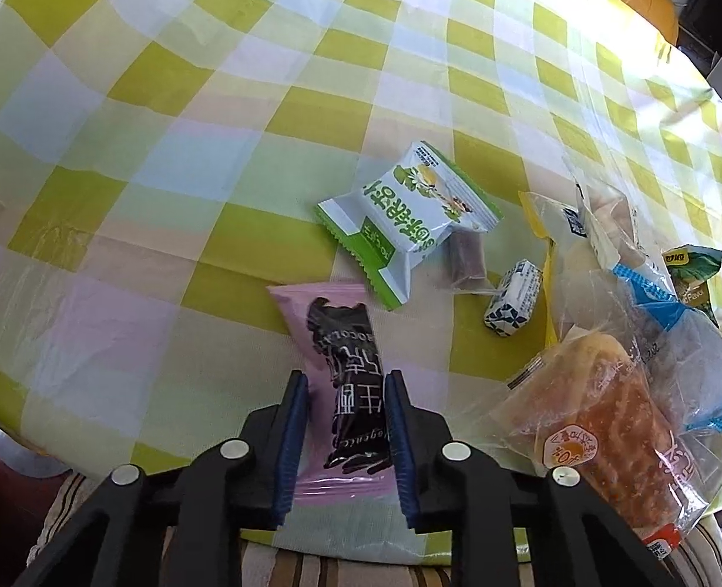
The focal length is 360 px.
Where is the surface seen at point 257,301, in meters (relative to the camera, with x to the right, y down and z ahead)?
(-0.042, 0.003, 0.142)

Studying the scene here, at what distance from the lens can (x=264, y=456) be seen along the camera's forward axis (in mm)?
77

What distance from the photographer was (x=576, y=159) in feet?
0.860

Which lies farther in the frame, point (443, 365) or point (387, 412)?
point (443, 365)

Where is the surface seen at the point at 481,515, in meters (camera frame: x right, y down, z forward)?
(0.023, 0.042, 0.056)

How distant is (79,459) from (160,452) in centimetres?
3.7

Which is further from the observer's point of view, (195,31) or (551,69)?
(551,69)

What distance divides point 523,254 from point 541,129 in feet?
0.531

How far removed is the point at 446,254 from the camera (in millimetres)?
174

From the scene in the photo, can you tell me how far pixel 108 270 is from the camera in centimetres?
13.0

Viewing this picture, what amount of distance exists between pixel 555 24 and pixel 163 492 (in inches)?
22.96

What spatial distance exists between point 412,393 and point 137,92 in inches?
9.12

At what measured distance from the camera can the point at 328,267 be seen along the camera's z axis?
0.513 feet

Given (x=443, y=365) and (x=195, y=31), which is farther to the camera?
(x=195, y=31)

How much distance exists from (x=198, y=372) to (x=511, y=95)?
33.8 cm

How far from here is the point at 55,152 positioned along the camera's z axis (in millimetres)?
140

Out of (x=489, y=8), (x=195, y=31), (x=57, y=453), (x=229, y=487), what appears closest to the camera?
(x=229, y=487)

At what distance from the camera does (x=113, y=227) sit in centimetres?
13.9

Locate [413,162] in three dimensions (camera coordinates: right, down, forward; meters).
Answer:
(0.024, -0.060, 0.158)

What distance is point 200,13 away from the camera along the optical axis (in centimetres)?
19.6

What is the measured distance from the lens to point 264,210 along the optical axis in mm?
162

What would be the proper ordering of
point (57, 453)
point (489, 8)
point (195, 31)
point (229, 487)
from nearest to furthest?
1. point (229, 487)
2. point (57, 453)
3. point (195, 31)
4. point (489, 8)

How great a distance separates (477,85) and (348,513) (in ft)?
1.079
